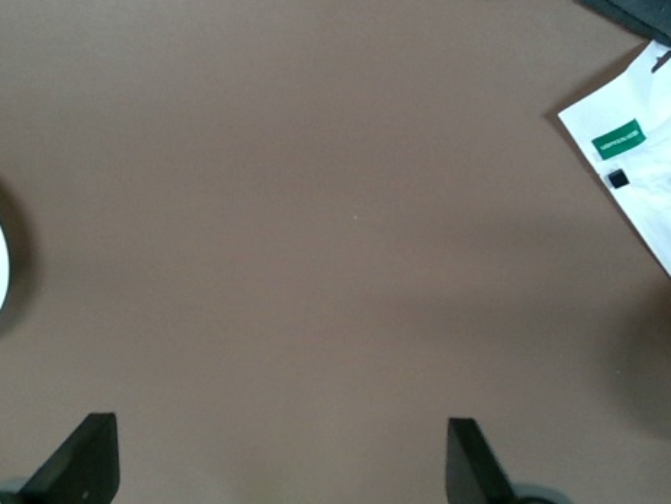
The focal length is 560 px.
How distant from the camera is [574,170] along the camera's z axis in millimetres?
530

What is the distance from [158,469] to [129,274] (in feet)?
0.773

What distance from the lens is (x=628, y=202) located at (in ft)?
1.754

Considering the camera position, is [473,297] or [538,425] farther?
[538,425]

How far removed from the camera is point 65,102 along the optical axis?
0.516 metres

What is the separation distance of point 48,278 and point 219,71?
0.279 m

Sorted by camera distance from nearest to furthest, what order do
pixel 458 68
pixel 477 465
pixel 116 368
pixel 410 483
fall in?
pixel 477 465
pixel 458 68
pixel 116 368
pixel 410 483

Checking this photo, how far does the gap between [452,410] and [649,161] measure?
0.317 metres

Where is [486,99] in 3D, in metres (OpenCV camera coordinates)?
(0.138, -0.141, 0.511)

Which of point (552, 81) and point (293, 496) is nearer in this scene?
point (552, 81)

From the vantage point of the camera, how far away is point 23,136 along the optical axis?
52.7cm

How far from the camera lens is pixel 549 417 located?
2.009 ft

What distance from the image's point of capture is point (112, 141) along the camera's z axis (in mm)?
527

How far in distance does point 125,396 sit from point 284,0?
441mm

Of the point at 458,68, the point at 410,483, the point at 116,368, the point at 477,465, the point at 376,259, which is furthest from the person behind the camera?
the point at 410,483

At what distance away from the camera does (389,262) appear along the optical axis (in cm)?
56.1

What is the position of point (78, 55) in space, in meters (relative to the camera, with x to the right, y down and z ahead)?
(-0.237, -0.182, 0.503)

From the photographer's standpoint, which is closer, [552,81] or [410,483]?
[552,81]

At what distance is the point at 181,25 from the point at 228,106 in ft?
0.270

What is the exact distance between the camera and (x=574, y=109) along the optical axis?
1.647 feet

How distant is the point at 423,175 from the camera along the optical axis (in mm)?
534

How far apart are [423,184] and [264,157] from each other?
15.4cm

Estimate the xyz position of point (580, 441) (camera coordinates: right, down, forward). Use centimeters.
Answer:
(26.6, 20.5, 62.1)
